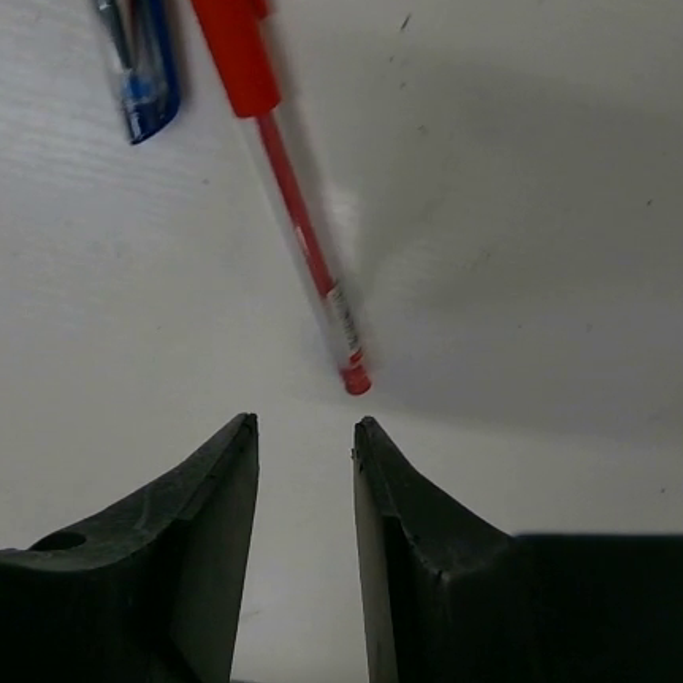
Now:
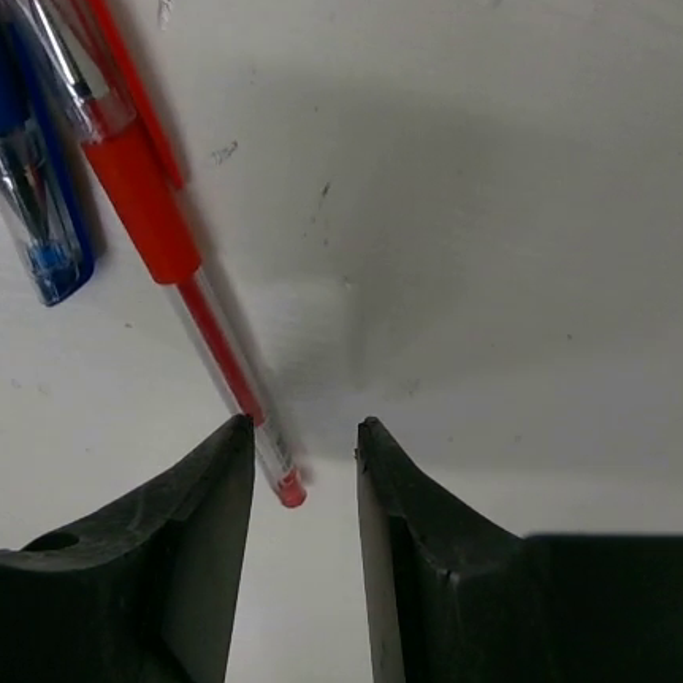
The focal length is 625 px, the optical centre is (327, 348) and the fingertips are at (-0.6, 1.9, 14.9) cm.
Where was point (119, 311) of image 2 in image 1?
[198, 161]
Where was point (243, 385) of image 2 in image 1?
[313, 243]
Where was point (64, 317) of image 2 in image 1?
[145, 167]
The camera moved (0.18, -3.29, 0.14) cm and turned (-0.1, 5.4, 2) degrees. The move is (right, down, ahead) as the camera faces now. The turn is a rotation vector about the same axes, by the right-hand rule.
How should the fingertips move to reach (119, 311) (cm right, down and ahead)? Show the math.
Same point in image 1: (198, 161)
Lens distortion: small
Without the rotation = (198, 161) rotated by (0.1, -5.4, -2) degrees = (128, 161)
Parallax in y = 161 - 311 = -150 px
Pixels from centre = 161 - 348 = -187 px
Depth = (focal length * move down - pixels from centre * move ahead) / parallax = (625 * (-3.29) - (-187) * 0.14) / (-150) = (-2056.25 - (-26.18)) / (-150) = -2030.07 / (-150) = 13.5 cm
Right of the camera = (x - centre x) * depth / focal length = (119 - 327) * 13.5 / 625 = -4.5 cm
Down from the camera = (y - centre y) * depth / focal length = (311 - 348) * 13.5 / 625 = -0.8 cm
From the fingertips = (right, down, depth) - fingertips = (-4.5, -0.8, 13.5) - (-0.6, 1.9, 14.9) = (-3.9, -2.7, -1.4) cm
If I closed now, would that point be between the fingertips? no
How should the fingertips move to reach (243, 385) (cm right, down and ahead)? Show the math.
Same point in image 1: (313, 243)
Lens distortion: small
Without the rotation = (313, 243) rotated by (0.1, -5.4, -2) degrees = (250, 243)
Parallax in y = 243 - 385 = -142 px
Pixels from centre = 243 - 348 = -105 px
Depth = (focal length * move down - pixels from centre * move ahead) / parallax = (625 * (-3.29) - (-105) * 0.14) / (-142) = (-2056.25 - (-14.7)) / (-142) = -2041.55 / (-142) = 14.4 cm
Right of the camera = (x - centre x) * depth / focal length = (243 - 327) * 14.4 / 625 = -1.9 cm
Down from the camera = (y - centre y) * depth / focal length = (385 - 348) * 14.4 / 625 = 0.9 cm
From the fingertips = (right, down, depth) - fingertips = (-1.9, 0.9, 14.4) - (-0.6, 1.9, 14.9) = (-1.3, -1.0, -0.5) cm
If I closed now, would that point be between the fingertips? maybe
